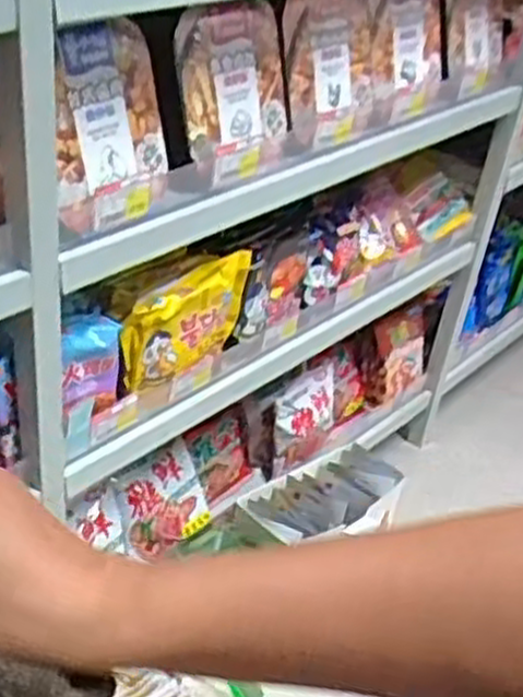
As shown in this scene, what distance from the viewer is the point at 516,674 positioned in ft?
1.105

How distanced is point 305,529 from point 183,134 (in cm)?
52.8

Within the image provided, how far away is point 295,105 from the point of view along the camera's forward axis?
2.977 feet

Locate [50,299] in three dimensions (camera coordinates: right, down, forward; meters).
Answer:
(-0.173, -0.037, 0.710)

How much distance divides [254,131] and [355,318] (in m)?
0.367

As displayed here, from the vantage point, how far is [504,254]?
1584 mm

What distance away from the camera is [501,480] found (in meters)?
1.603

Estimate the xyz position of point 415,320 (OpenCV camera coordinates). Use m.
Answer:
(0.235, -0.032, 1.413)

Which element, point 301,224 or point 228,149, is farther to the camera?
point 301,224

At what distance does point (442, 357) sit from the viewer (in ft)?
4.899

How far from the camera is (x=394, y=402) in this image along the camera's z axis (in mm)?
1416

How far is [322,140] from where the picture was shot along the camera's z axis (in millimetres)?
941

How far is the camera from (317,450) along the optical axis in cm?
123.8

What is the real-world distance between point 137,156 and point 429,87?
0.415 metres

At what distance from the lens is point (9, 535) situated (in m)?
0.326

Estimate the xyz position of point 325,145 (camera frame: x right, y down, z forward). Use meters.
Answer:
(0.061, -0.195, 0.944)

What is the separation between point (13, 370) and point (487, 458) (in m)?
1.045

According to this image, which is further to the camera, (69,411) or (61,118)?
(69,411)

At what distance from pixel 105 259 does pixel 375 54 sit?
39.0 centimetres

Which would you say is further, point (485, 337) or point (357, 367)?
point (485, 337)

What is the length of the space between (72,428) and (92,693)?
1.652 feet

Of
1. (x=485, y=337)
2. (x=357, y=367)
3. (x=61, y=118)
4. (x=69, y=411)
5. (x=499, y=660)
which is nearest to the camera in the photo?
(x=499, y=660)

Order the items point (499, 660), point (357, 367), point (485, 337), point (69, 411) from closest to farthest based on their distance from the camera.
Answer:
point (499, 660)
point (69, 411)
point (357, 367)
point (485, 337)
